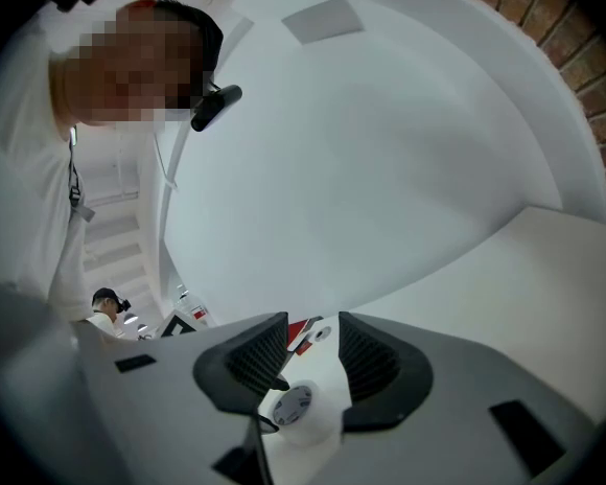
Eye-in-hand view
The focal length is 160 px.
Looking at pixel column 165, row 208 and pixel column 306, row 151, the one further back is pixel column 165, row 208.
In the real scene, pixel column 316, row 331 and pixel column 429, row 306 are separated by 43.0 cm, point to point.
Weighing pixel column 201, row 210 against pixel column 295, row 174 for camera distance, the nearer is pixel column 295, row 174.
